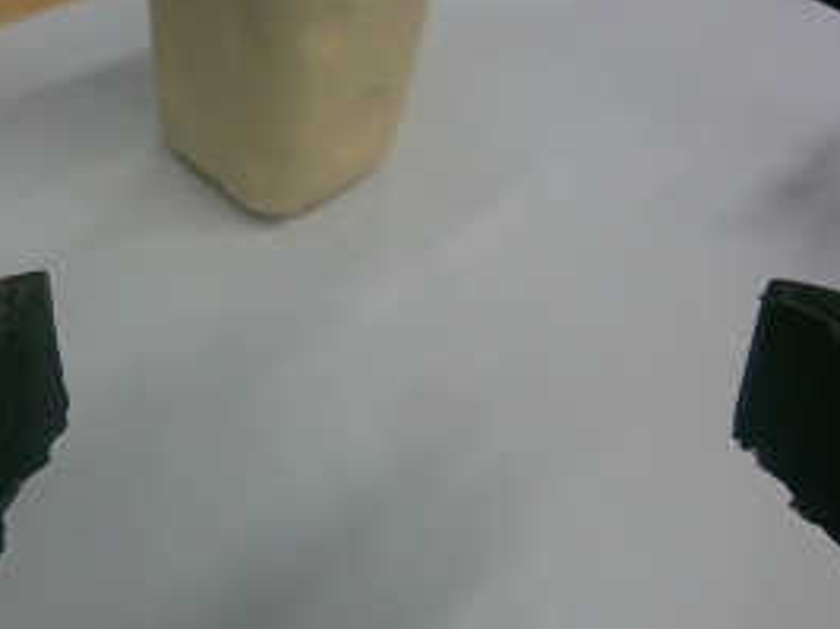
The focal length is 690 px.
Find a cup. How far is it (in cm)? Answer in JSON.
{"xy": [295, 45], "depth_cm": 21.0}
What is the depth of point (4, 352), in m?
0.073
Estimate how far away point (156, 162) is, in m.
0.293
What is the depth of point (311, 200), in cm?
27.6
